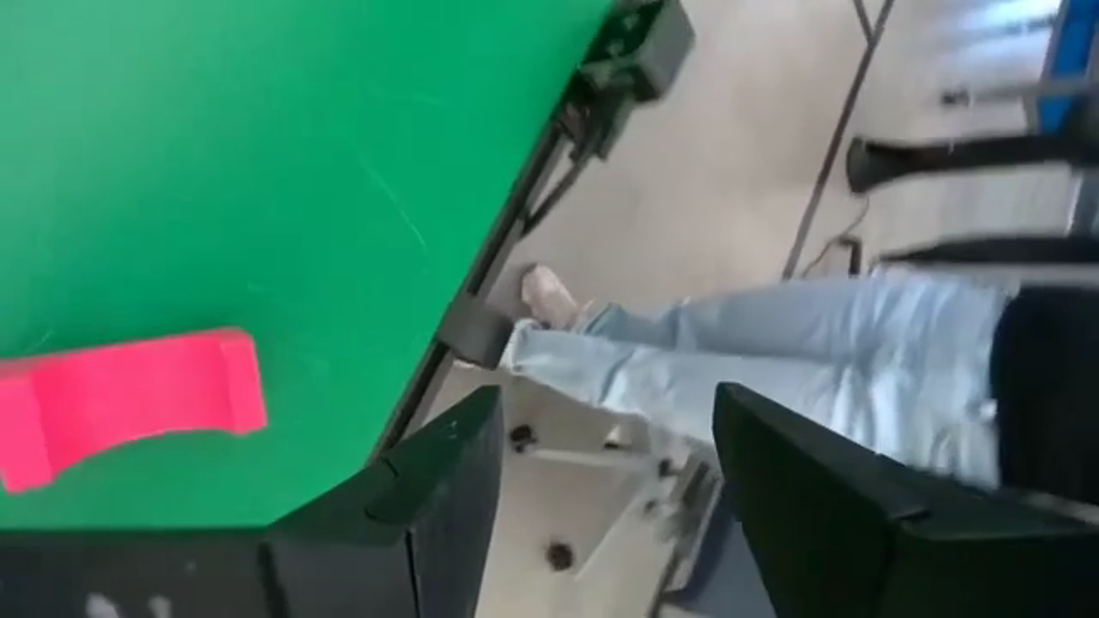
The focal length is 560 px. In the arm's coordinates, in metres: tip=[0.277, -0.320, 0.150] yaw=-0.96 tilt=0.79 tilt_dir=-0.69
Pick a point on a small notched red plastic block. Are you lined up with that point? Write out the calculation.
Small notched red plastic block: at (90, 400)
Where the gripper would land, going straight down: (321, 324)
Offset right in the picture: about -0.071 m
Offset up in the picture: about -0.011 m
Picture right, in the arm's axes = (cos(yaw), sin(yaw)) = (cos(-0.96), sin(-0.96)) = (0.574, -0.819)
Picture up, in the arm's axes = (-sin(yaw), cos(yaw)) = (0.819, 0.574)
Move = offset right * picture right + offset up * picture up = -0.071 * (0.574, -0.819) + (-0.011) * (0.819, 0.574) = (-0.050, 0.052) m
Goal = tip + move = (0.277, -0.320) + (-0.050, 0.052) = (0.227, -0.268) m
Length of the move = sqrt((-0.050)^2 + 0.052^2) = 0.072 m
Lined up (within 0.02 m)? 0.072 >= 0.02, so no
